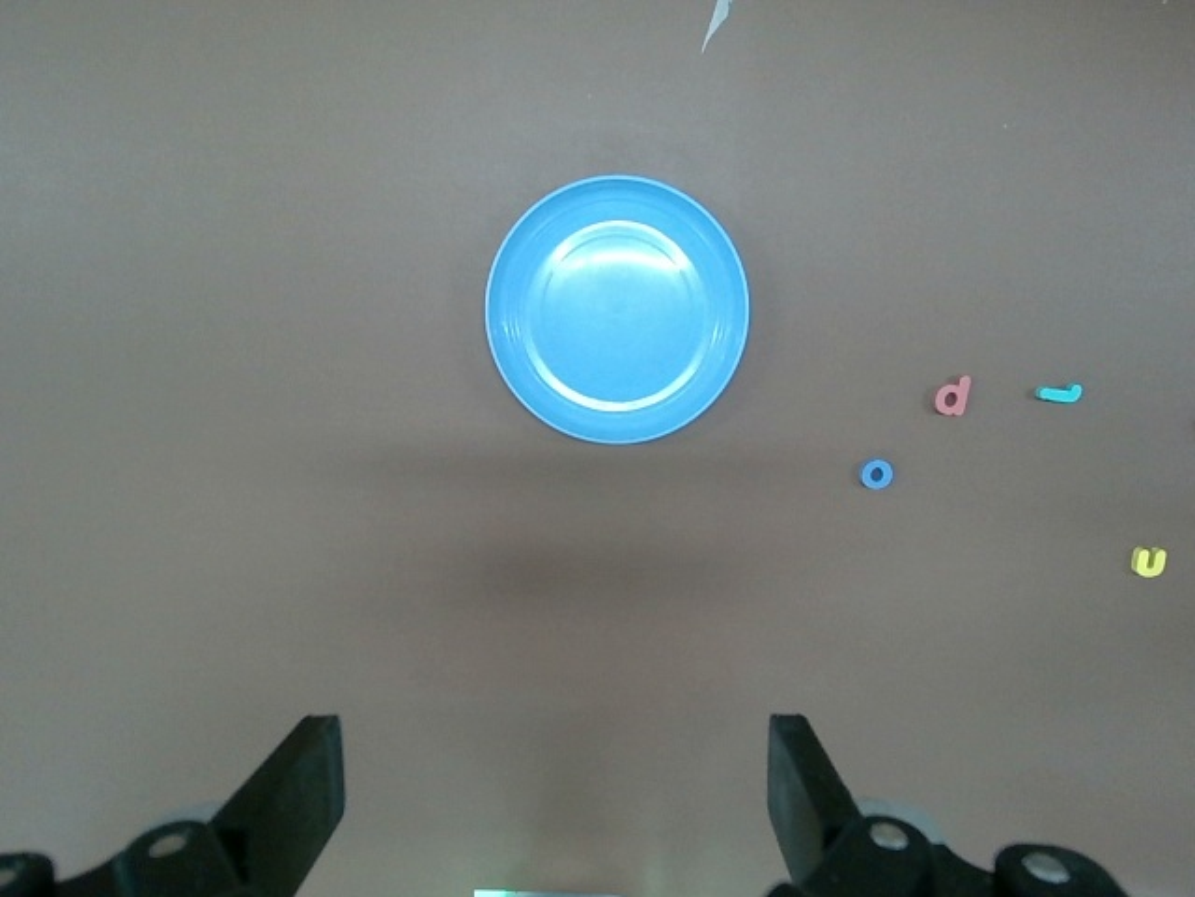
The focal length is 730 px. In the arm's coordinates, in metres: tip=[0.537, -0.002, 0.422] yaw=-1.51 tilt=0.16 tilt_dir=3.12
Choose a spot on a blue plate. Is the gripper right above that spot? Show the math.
Blue plate: pixel (617, 309)
Spot straight below the gripper: (596, 406)
Offset right in the image ≈ 0.018 m
Offset up in the image ≈ 0.075 m
Image right, in the arm's axes = (cos(yaw), sin(yaw)) = (cos(-1.51), sin(-1.51)) = (0.061, -0.998)
Image up, in the arm's axes = (-sin(yaw), cos(yaw)) = (0.998, 0.061)
Move = offset right * image right + offset up * image up = 0.018 * (0.061, -0.998) + 0.075 * (0.998, 0.061) = (0.076, -0.013) m
New position = tip + move = (0.537, -0.002) + (0.076, -0.013) = (0.613, -0.015) m
Distance to move = sqrt(0.076^2 + (-0.013)^2) = 0.077 m
Lined up (within 0.02 m)? 0.077 >= 0.02, so no
